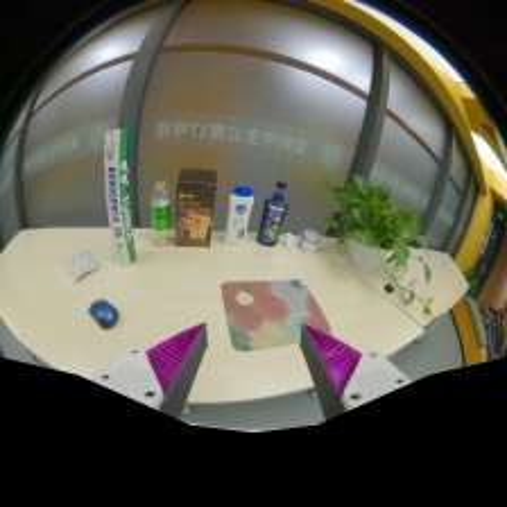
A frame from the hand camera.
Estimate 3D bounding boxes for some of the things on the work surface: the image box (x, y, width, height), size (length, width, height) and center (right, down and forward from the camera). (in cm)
blue computer mouse: [88, 299, 30, 29], [7.9, 5.0, 3.6], [-33.7, 13.9, 33.2] cm

